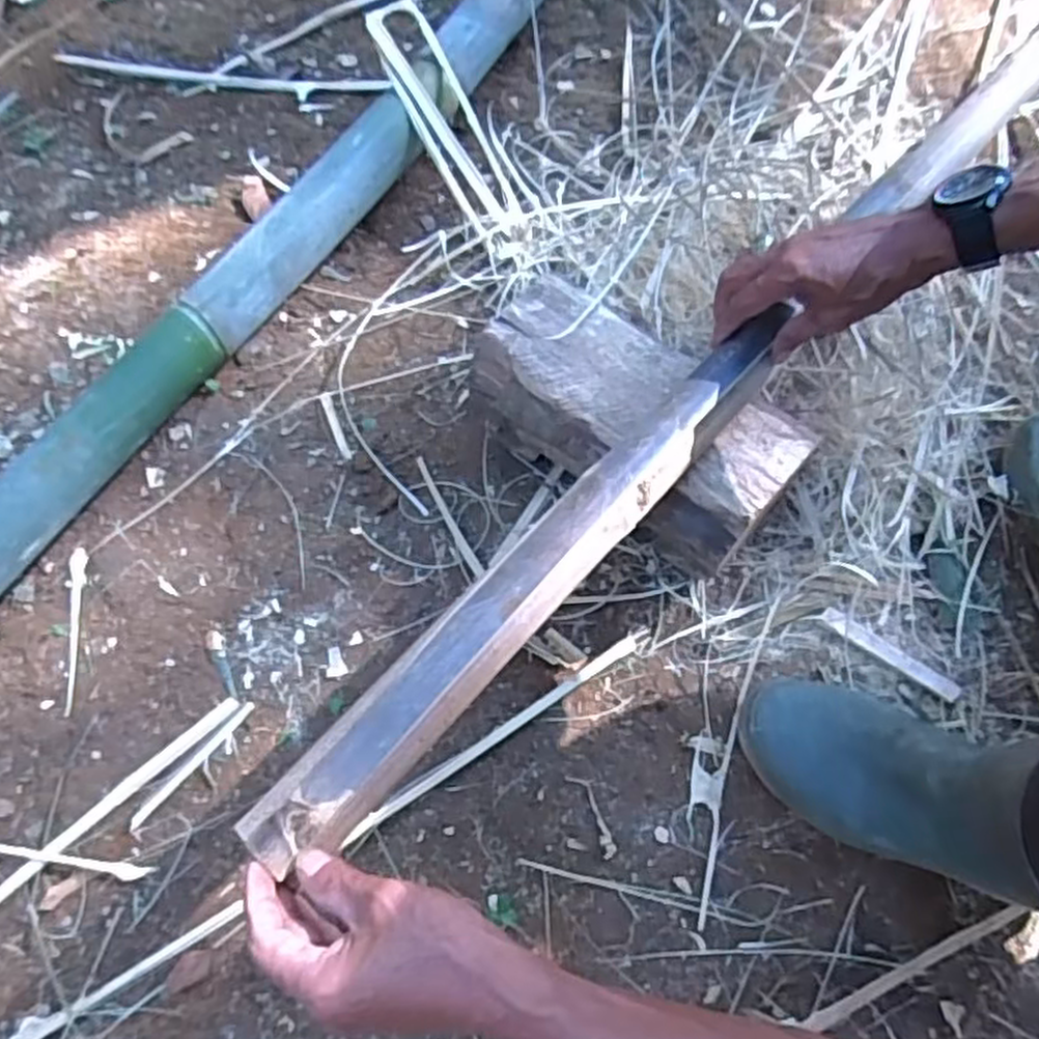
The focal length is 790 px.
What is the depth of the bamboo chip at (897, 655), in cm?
64.9
